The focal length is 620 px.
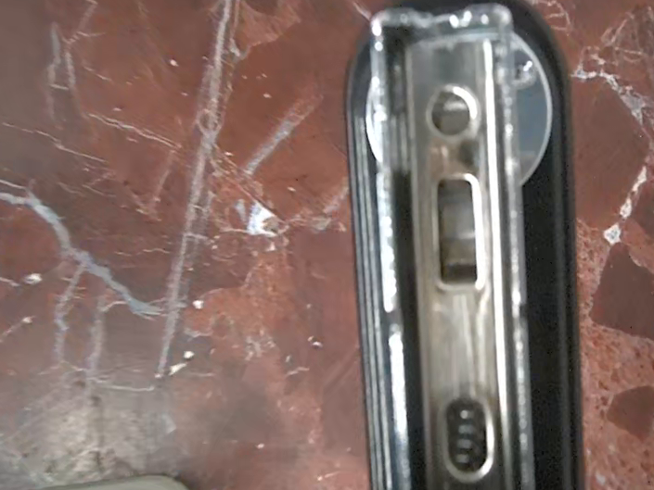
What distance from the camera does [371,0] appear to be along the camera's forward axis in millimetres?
230

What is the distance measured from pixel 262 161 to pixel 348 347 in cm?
6.9

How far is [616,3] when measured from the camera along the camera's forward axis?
0.205 meters

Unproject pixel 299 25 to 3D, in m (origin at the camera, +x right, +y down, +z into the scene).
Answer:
(-0.008, -0.076, 0.236)

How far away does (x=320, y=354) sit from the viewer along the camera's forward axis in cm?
21.7

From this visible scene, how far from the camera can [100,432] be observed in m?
0.233

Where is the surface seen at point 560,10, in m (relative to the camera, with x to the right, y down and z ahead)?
(0.084, -0.080, 0.210)

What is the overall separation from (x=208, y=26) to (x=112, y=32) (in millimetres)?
36

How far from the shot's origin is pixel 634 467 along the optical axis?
0.605ft

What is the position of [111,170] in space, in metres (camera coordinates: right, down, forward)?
(-0.072, -0.026, 0.246)

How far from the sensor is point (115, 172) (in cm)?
24.6

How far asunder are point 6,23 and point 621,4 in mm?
229

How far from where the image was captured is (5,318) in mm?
248

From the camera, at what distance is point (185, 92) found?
243 mm

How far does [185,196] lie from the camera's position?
238mm
